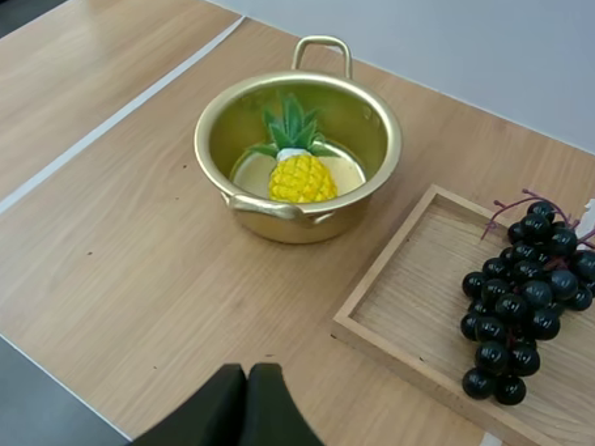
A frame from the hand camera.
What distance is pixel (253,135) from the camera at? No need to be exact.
Roughly 0.48 metres
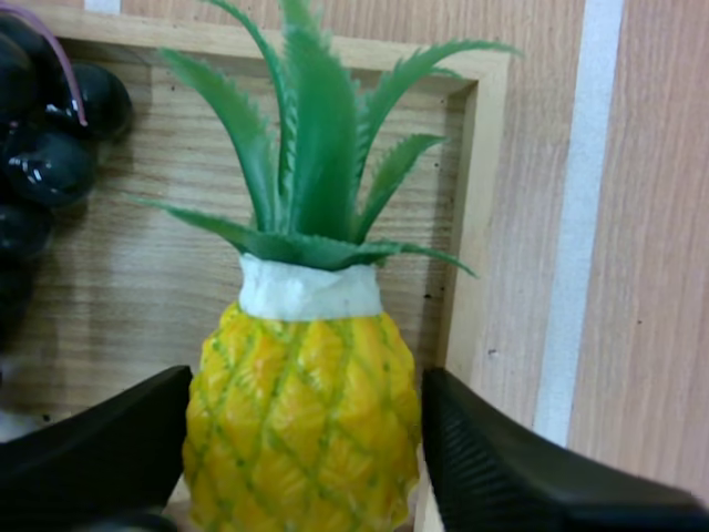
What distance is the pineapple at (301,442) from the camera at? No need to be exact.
Roughly 0.08 metres
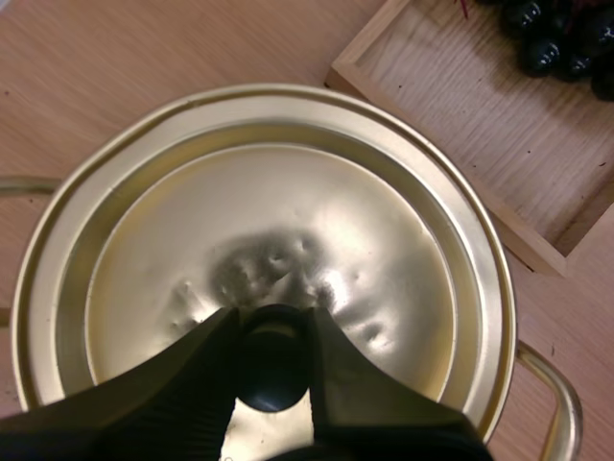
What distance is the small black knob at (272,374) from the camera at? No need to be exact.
Roughly 0.11 metres
